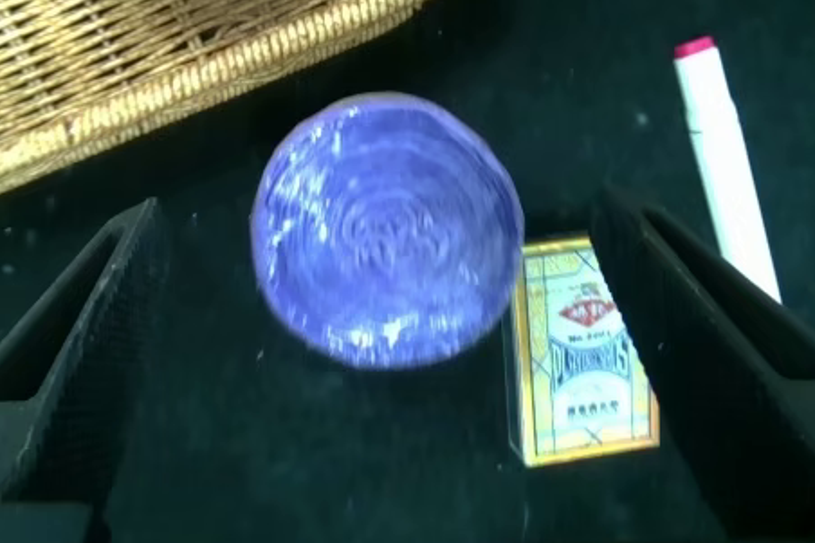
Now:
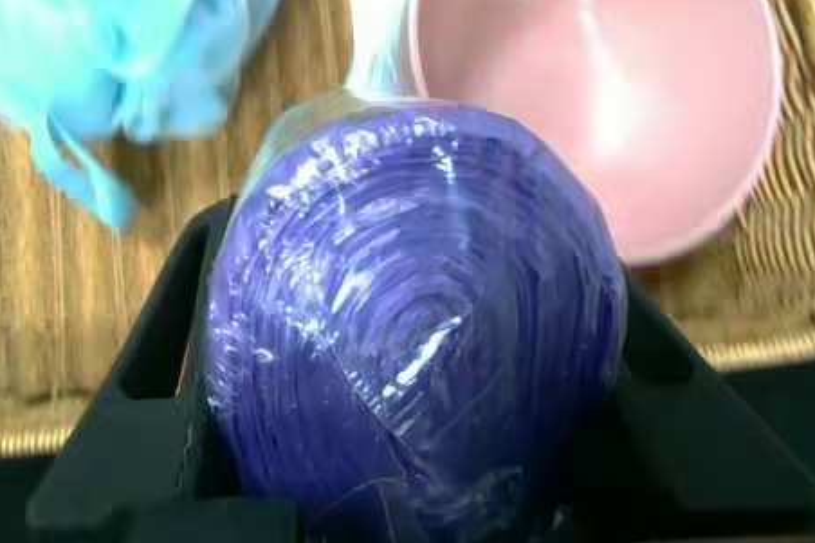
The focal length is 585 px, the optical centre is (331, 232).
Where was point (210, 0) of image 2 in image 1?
out of view
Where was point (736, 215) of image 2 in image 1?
out of view
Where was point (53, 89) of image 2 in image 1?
out of view
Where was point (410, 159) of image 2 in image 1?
moved
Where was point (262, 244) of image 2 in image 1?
moved
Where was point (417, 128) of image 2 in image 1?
moved
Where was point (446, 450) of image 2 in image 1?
moved
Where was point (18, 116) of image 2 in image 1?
out of view
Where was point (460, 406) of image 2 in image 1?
moved
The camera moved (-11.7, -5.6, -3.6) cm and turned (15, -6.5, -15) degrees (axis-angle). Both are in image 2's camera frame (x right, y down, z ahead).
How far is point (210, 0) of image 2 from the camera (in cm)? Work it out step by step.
Same point in image 1: out of view, so can't triangulate
Estimated depth: about 21.0 cm
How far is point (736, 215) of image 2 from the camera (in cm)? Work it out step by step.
Same point in image 1: out of view, so can't triangulate
Estimated depth: about 26.5 cm
